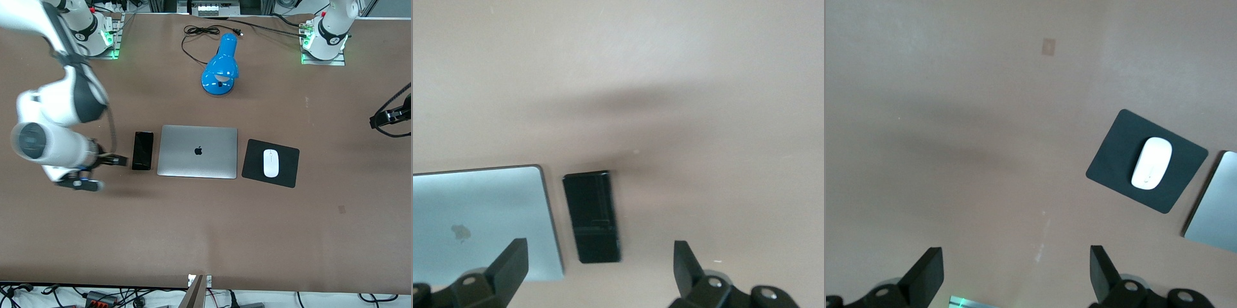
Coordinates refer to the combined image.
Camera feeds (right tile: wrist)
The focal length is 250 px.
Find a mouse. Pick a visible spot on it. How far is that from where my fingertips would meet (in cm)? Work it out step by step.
Where the fingertips would meet: at (1017, 250), depth: about 16.4 cm
Mouse: at (1151, 163), depth: about 49.6 cm
Ahead = object depth - fingertip depth = 49.6 - 16.4 = 33.2 cm
Right of the fingertips: about 24.7 cm
Down from the fingertips: about -4.8 cm
Total distance = sqrt(ahead^2 + right^2 + down^2) = sqrt(33.2^2 + 24.7^2 + (-4.8)^2) = 41.7 cm
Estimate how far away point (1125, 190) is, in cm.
54.2
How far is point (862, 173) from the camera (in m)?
0.571
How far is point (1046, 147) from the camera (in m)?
0.528
